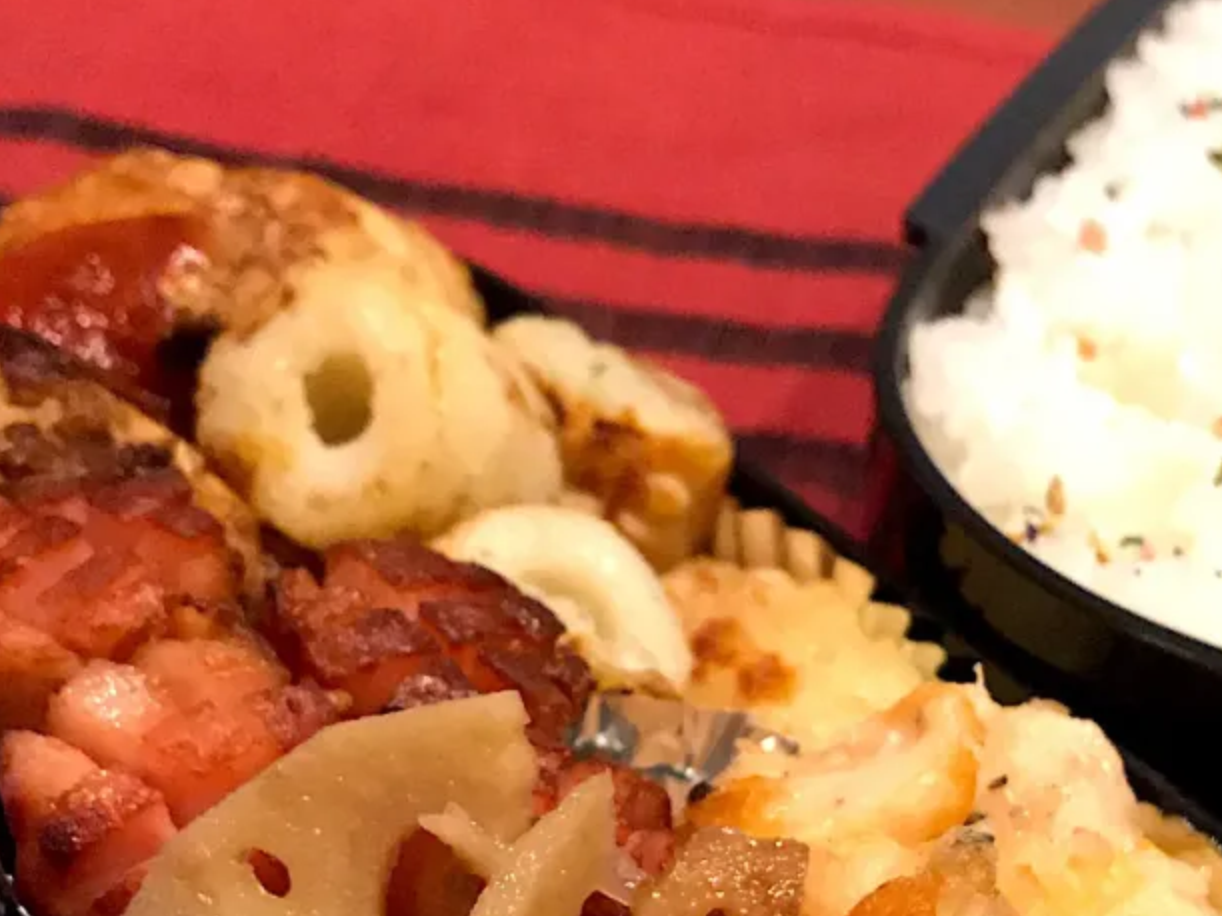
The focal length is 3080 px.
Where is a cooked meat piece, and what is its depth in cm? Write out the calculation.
Location: (105, 675)
Edges: (57, 483), (125, 907)
Apparent size = √((125 - 57)² + (907 - 483)²) = 429 px
Physical size ≈ 4.4 cm
Depth = focal length · physical size / apparent size = 3080 · 4.4 / 429 = 31.6 cm
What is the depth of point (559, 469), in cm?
37.8
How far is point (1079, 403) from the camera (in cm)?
41.9
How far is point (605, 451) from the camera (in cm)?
38.1
